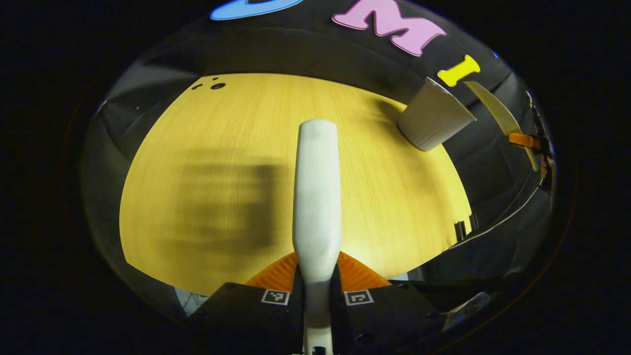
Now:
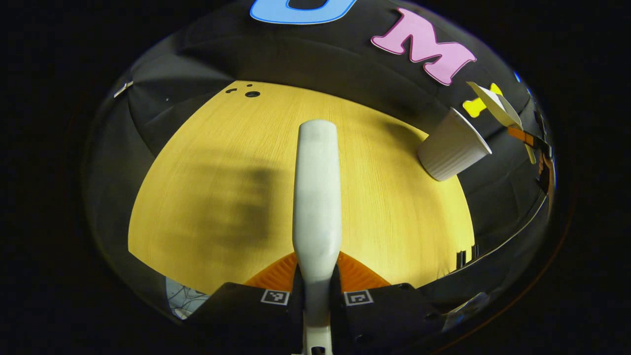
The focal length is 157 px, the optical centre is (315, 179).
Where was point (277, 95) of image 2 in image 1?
[243, 83]
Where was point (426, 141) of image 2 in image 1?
[405, 112]
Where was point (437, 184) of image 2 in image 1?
[423, 155]
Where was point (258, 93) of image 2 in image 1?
[224, 85]
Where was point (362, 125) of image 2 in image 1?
[335, 103]
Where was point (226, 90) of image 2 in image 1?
[191, 88]
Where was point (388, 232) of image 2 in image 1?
[376, 210]
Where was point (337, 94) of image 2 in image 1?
[305, 75]
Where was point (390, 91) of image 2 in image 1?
[361, 66]
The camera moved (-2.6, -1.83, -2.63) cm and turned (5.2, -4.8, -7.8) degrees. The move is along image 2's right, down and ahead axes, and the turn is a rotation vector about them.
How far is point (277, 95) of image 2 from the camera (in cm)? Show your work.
Same point in image 1: (243, 83)
Lens distortion: too large to triangulate
Depth: about 48.9 cm
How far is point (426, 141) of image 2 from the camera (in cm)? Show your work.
Same point in image 1: (405, 112)
Lens distortion: too large to triangulate
Depth: about 43.9 cm
